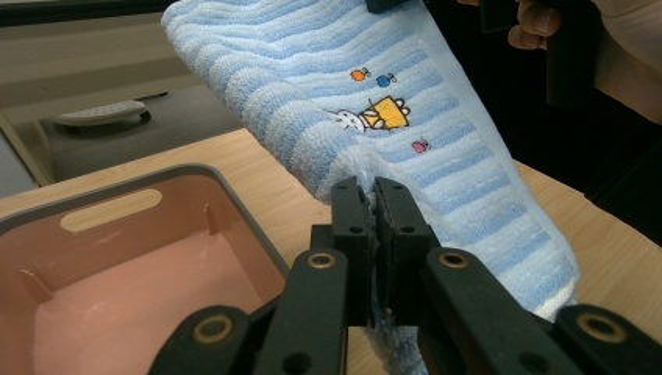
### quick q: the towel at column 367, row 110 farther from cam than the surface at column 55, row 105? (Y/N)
N

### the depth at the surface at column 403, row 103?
19.6 cm

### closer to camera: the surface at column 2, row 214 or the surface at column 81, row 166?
the surface at column 2, row 214

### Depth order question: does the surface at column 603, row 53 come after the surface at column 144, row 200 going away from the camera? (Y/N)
N

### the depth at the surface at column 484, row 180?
18.2 cm

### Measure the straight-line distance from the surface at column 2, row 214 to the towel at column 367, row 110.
46.9 cm

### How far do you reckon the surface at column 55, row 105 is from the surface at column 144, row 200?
107.0 cm

